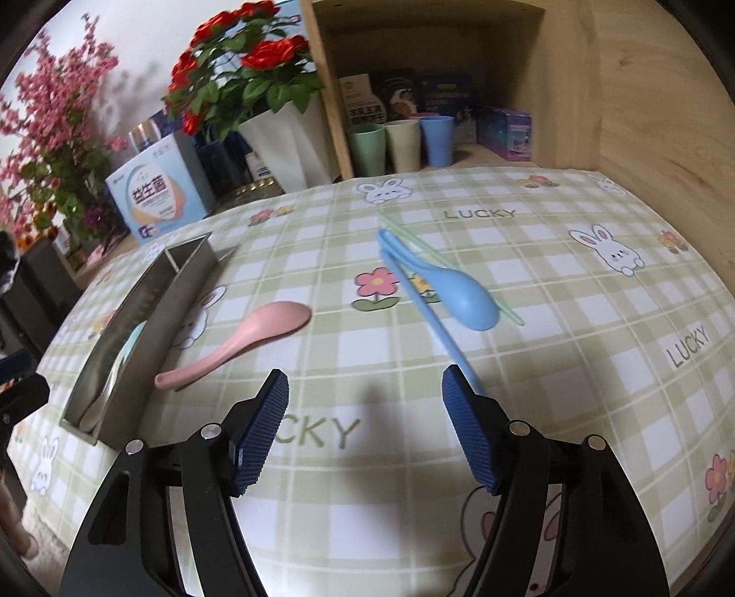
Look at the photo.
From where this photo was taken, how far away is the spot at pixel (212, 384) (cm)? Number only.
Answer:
19.4
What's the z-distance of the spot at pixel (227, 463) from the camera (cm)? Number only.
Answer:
6.1
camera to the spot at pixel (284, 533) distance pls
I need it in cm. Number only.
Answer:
11.1
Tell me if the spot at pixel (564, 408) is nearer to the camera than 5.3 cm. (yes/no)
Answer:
no
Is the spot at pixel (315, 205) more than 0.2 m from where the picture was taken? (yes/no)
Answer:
yes
